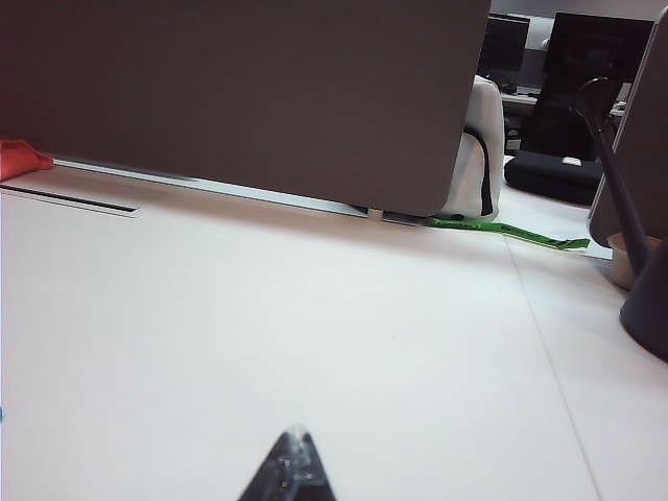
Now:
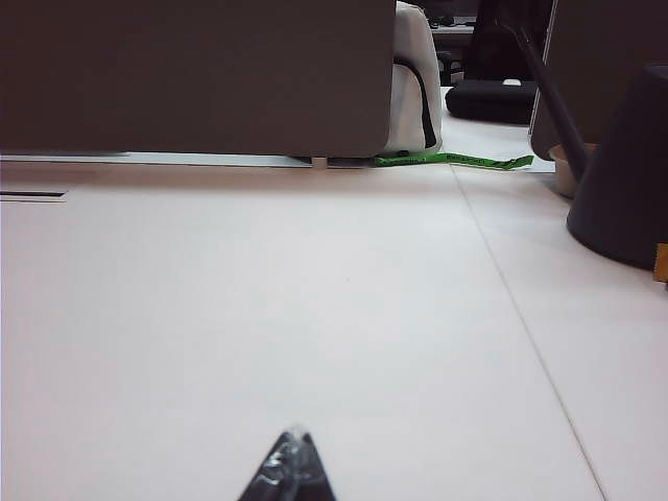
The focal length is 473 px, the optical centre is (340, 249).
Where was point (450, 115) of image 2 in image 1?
[507, 184]
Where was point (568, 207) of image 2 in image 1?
[622, 298]
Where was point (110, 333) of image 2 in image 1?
[163, 353]
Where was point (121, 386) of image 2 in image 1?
[169, 408]
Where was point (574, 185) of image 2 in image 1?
[632, 278]
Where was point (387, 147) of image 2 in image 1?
[444, 210]
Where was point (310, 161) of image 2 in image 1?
[366, 211]
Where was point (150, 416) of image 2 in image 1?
[193, 444]
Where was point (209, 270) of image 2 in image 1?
[261, 306]
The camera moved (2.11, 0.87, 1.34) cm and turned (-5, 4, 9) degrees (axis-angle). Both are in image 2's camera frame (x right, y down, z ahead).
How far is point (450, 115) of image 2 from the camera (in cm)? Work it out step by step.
Match in image 1: (507, 184)
Lens distortion: small
Corrected for the turn = (507, 184) rotated by (5, -4, -9) degrees = (458, 120)
Parallax in x = 458 − 450 = 8 px, too small to triangulate
Depth by eye ≈ 103.9 cm
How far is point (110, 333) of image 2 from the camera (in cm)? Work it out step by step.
Match in image 1: (163, 353)
Lens distortion: small
Corrected for the turn = (163, 353) rotated by (5, -4, -9) degrees = (144, 342)
Parallax in x = 144 − 110 = 34 px
Pixels from centre = 144 − 340 = -196 px
Depth = (focal length × move right − pixels from centre × move ahead) ÷ parallax = (473 × 2.11 − (-196) × 1.34) ÷ 34 = (998.03 − (-262.64)) ÷ 34 = 1260.67 ÷ 34 = 37.1 cm
